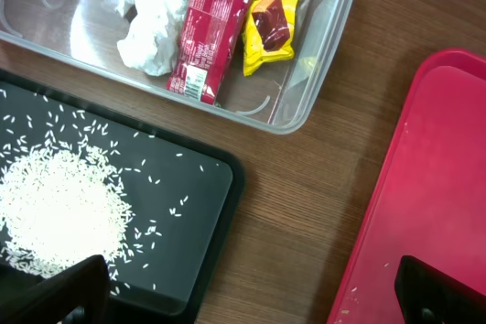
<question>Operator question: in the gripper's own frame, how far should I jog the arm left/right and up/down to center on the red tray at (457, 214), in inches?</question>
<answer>Right: 8.9 inches and down: 4.8 inches.</answer>
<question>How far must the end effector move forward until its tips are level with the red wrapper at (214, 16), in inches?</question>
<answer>8.1 inches.</answer>
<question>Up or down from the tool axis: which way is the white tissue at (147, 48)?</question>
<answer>Up.</answer>
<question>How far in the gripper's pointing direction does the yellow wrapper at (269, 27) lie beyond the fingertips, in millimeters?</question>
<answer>216 millimeters.</answer>
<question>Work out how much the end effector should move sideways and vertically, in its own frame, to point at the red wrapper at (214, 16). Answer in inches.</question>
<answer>Left: 1.3 inches and up: 3.0 inches.</answer>
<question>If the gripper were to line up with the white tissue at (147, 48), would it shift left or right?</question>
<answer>Left.</answer>
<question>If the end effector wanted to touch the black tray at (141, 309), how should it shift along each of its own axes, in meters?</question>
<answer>Left: 0.112 meters, down: 0.184 meters and forward: 0.128 meters.</answer>
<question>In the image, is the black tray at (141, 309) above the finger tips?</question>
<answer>No.</answer>
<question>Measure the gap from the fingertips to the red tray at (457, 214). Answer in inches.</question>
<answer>12.8 inches.</answer>
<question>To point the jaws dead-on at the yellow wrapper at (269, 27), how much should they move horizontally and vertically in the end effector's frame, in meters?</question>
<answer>Right: 0.013 meters and up: 0.066 meters.</answer>
